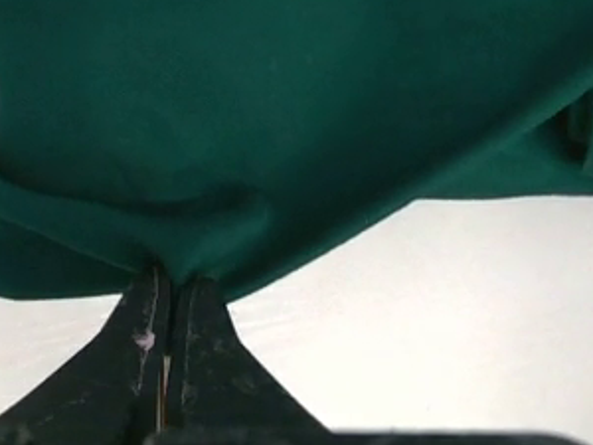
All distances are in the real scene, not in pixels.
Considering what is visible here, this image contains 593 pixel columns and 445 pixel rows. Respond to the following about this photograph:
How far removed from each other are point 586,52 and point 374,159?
0.067 m

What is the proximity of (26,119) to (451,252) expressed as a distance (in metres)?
0.191

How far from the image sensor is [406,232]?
0.287 m

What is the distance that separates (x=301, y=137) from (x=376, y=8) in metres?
0.037

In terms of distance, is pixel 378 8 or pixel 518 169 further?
pixel 518 169

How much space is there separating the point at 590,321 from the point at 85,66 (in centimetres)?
28.3

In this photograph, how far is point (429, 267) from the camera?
299 mm

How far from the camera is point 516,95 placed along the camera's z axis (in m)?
0.215

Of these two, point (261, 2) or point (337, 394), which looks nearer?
point (261, 2)

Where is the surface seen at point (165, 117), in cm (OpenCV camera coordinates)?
(-2.9, -2.3, 16.9)

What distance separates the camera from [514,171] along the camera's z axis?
246mm

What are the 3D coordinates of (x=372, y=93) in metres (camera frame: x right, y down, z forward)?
(0.019, -0.033, 0.200)

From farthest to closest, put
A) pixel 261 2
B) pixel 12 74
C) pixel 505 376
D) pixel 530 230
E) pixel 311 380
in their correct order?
pixel 505 376
pixel 530 230
pixel 311 380
pixel 261 2
pixel 12 74

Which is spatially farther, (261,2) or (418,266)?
(418,266)

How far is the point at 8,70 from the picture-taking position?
149 millimetres

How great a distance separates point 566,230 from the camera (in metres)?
0.335

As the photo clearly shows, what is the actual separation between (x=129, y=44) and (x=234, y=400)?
101 millimetres

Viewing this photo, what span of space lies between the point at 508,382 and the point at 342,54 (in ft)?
0.679

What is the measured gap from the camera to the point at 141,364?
95 mm

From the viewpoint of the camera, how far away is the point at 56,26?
15.4 centimetres

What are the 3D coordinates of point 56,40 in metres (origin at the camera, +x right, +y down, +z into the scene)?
(-0.050, -0.038, 0.154)

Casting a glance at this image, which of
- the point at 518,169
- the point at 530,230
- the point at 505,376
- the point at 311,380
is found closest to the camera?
the point at 518,169

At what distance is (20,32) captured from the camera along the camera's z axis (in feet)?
0.494
